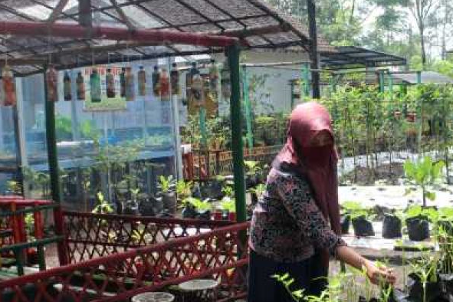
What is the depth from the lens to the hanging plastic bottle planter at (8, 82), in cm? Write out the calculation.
Edge pixels: (6, 63), (10, 106)
True size across the view ≈ 32.9 cm
Size in pixels = √((10 − 6)² + (106 − 63)²) = 43 px
Focal length ≈ 720 px
Depth = focal length × true size ÷ size in pixels = 720 × 32.9 ÷ 43 = 550.9 cm
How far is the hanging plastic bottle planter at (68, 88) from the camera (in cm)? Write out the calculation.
Edge pixels: (66, 71), (68, 101)
True size across the view ≈ 26.8 cm
Size in pixels = √((68 − 66)² + (101 − 71)²) = 30 px
Depth = focal length × true size ÷ size in pixels = 720 × 26.8 ÷ 30 = 643.2 cm
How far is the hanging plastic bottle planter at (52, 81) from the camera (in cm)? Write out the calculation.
Edge pixels: (51, 65), (51, 101)
True size across the view ≈ 33.5 cm
Size in pixels = 101 − 65 = 36 px
Depth = focal length × true size ÷ size in pixels = 720 × 33.5 ÷ 36 = 670.0 cm
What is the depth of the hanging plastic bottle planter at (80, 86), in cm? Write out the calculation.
Edge pixels: (79, 71), (81, 100)
True size across the view ≈ 26.4 cm
Size in pixels = √((81 − 79)² + (100 − 71)²) = 29 px
Depth = focal length × true size ÷ size in pixels = 720 × 26.4 ÷ 29 = 655.4 cm
